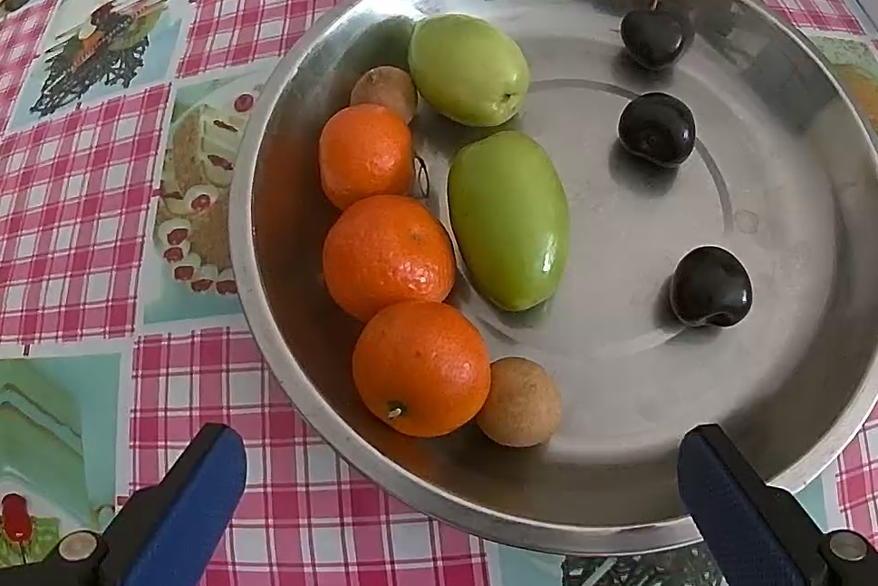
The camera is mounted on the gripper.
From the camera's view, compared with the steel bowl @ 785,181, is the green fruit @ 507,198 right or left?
left
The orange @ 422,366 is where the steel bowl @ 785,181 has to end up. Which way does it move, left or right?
left
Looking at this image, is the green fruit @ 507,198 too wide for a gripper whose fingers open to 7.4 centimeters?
No.
